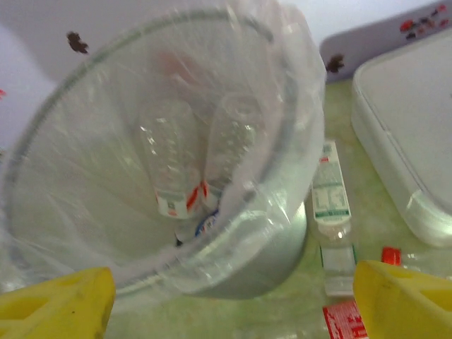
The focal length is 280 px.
From the camera's view, compared with the green-labelled bottle, is the bin at pixel (x=85, y=141) right or left?
A: right
B: left
Answer: B
Considering only the image's vertical axis, to reach the green-labelled bottle, which way does the bin at pixel (x=85, y=141) need to move?
A: down
B: up
Answer: A
In the image, is the green-labelled bottle down or up with respect to the white lidded box at pixel (x=409, y=127)?
A: down
B: up
Answer: A
